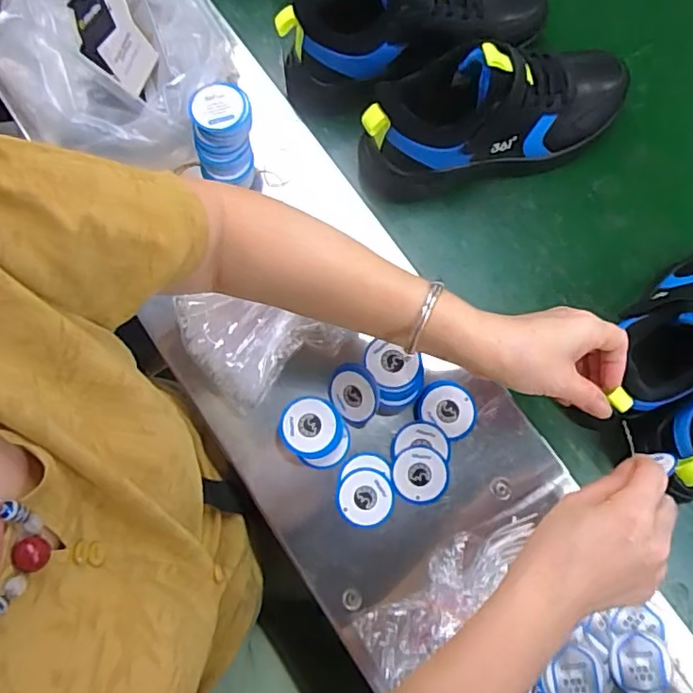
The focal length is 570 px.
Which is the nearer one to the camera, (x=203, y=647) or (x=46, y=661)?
(x=46, y=661)

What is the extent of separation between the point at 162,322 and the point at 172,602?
25.0cm

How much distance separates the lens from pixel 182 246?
0.357 metres

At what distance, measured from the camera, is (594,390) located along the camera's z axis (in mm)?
417

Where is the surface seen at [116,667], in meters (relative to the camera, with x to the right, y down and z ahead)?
(-0.119, 0.166, 0.295)

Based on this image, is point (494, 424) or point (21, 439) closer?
point (21, 439)

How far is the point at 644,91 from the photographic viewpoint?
60.3 centimetres

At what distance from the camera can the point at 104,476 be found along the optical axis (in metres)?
0.293

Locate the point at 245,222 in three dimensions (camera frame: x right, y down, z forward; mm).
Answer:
(-72, -88, 403)

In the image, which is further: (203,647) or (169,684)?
(203,647)

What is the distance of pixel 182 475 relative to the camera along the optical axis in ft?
1.201

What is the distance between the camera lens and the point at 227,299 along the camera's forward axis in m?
0.493

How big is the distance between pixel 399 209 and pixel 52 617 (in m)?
0.453

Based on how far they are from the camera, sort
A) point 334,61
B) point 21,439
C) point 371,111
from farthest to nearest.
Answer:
point 334,61 > point 371,111 > point 21,439

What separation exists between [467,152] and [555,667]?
445 millimetres

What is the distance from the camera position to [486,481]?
49.4 centimetres

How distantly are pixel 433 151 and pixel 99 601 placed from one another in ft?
1.426

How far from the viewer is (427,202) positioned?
57.7cm

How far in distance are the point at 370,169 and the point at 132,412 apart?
347 millimetres

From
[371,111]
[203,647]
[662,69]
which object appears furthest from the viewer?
[662,69]

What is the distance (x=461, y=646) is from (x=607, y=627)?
192 millimetres

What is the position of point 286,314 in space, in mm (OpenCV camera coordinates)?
(-53, -28, 500)

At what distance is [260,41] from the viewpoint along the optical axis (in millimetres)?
623
